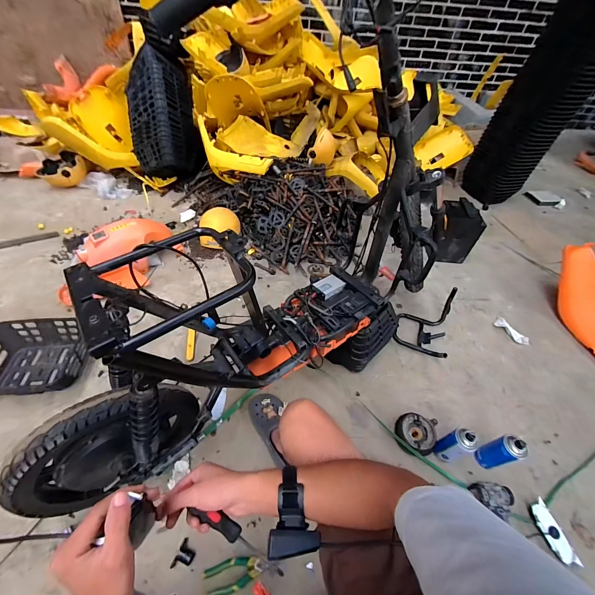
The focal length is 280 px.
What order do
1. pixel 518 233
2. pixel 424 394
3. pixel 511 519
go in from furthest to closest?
pixel 518 233, pixel 424 394, pixel 511 519

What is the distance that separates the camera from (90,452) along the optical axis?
0.600 metres

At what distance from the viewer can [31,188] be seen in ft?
5.631

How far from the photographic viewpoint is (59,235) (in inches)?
59.06

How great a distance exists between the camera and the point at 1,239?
4.751 feet

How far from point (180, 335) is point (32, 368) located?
20.23 inches

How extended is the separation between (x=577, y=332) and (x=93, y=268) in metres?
1.913

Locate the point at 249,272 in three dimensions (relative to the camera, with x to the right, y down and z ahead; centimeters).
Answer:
(-8.2, -4.3, 49.3)

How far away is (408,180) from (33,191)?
2.116m

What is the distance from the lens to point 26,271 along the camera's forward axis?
132.0 centimetres

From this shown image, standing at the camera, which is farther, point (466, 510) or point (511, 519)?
point (511, 519)

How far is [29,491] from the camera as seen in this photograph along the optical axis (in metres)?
0.537

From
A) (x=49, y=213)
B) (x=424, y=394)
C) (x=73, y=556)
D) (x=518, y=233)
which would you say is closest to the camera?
(x=73, y=556)

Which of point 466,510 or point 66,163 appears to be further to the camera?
point 66,163

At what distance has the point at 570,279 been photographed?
53.03 inches

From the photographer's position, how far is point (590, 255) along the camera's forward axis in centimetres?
127.7

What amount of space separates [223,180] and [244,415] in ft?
4.510

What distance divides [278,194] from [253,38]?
39.43 inches

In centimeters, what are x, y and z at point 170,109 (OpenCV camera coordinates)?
(-70.0, -103.7, 159.4)

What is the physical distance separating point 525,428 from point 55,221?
7.864 feet

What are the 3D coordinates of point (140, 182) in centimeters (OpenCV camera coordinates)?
(-100.1, -73.1, 183.4)

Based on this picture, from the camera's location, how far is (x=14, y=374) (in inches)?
38.90

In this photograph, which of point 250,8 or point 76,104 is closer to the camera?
point 76,104
